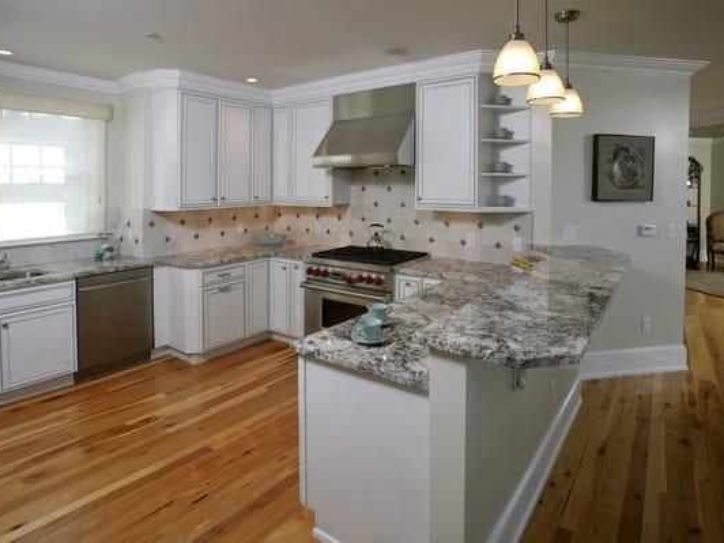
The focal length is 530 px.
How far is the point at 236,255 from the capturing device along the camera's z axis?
4.81 metres

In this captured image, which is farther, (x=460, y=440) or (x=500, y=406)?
(x=500, y=406)

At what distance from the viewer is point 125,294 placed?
431 centimetres

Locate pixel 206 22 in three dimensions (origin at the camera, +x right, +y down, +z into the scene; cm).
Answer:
(-92, -148, 313)

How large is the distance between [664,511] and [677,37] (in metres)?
2.86

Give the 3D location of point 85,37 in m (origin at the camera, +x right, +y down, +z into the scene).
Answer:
(-1.78, -1.51, 3.40)

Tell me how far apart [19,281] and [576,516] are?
12.3 ft

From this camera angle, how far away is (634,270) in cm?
417

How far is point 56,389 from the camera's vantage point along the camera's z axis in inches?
155

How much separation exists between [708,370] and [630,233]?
1.40 meters

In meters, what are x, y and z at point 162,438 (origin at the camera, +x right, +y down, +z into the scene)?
(-1.20, 1.01, 3.17)

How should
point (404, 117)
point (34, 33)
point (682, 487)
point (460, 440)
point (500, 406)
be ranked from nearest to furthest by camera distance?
point (460, 440) → point (500, 406) → point (682, 487) → point (34, 33) → point (404, 117)

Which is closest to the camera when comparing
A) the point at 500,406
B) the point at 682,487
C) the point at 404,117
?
the point at 500,406

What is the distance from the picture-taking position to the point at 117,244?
4.80 m

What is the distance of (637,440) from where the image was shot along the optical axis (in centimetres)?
317

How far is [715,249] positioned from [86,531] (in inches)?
398

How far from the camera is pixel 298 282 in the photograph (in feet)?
15.9

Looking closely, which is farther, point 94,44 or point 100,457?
point 94,44

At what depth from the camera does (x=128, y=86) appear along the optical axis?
15.1 feet

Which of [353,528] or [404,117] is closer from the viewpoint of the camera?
[353,528]

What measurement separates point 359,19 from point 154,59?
5.90ft

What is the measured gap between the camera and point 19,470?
2.84 metres

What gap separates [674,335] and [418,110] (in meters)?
2.78
